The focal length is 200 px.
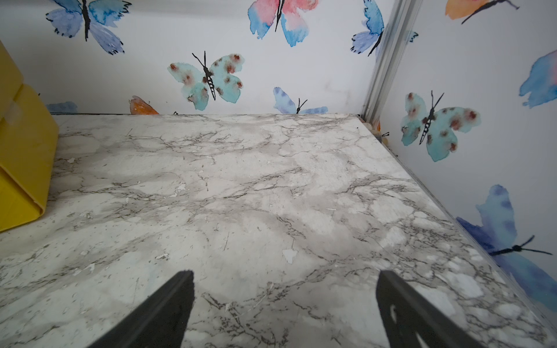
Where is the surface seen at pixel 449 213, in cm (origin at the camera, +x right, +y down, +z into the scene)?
(27.7, 6.1, 31.7)

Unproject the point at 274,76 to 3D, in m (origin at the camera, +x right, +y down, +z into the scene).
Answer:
(-0.012, -0.195, 0.424)

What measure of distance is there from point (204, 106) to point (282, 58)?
0.198 meters

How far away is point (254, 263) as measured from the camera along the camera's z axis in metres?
0.193

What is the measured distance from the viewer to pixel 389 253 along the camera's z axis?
208 millimetres

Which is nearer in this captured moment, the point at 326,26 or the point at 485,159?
the point at 485,159

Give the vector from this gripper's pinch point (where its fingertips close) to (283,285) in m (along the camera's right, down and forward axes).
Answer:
(0.003, 0.046, 0.084)

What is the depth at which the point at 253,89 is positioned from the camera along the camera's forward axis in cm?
43.4

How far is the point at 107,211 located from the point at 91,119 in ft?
0.836

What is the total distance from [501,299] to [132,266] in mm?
348

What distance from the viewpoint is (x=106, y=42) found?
355 millimetres

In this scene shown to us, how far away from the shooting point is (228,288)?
0.174 meters

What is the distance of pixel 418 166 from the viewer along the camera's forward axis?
1.229 ft

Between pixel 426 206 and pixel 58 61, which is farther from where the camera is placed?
pixel 58 61

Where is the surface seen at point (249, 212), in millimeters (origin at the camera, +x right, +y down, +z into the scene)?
(-36, 45, 236)

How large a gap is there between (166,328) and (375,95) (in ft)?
1.684

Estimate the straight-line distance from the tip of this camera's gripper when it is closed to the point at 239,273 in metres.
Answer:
0.105

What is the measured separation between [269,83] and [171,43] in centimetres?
19.8

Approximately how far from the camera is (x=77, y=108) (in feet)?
1.339

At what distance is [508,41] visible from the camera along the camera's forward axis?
239 mm

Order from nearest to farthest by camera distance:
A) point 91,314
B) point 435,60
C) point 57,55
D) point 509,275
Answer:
1. point 91,314
2. point 509,275
3. point 435,60
4. point 57,55

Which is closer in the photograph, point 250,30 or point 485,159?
point 485,159

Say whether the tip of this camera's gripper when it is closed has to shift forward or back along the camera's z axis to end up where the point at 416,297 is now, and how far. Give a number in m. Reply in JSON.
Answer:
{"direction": "back", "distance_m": 0.021}

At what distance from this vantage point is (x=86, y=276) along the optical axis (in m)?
0.174

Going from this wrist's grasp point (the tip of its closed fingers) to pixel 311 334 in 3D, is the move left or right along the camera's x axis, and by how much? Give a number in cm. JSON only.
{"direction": "right", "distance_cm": 2.5}

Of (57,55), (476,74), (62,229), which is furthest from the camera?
(57,55)

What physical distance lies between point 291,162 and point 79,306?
0.265 meters
